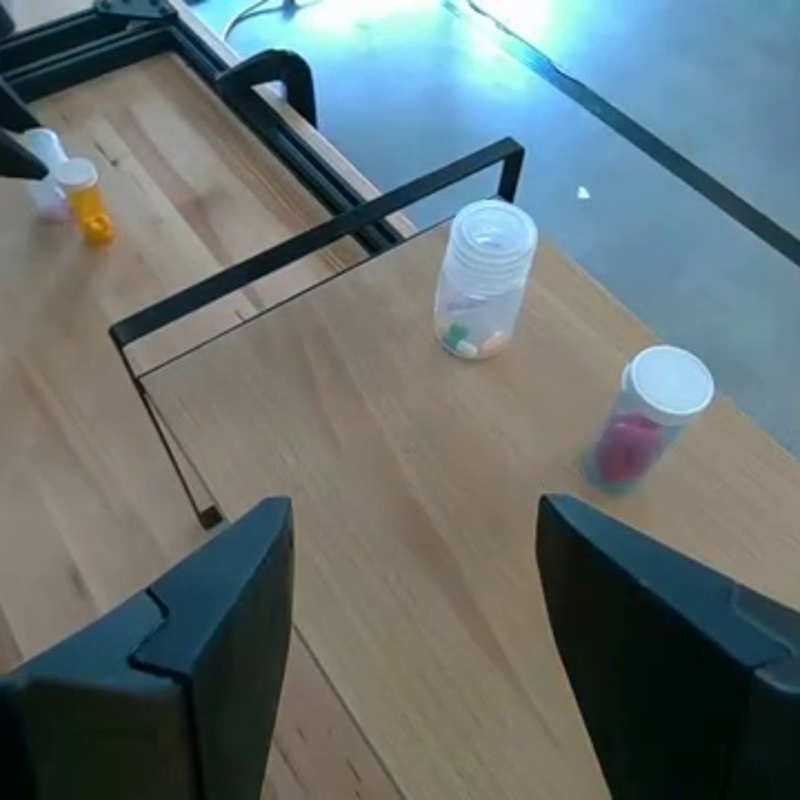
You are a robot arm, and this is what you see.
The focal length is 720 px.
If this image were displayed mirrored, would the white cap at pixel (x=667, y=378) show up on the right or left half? Left.
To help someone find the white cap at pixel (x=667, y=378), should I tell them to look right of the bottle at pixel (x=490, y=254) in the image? Yes.
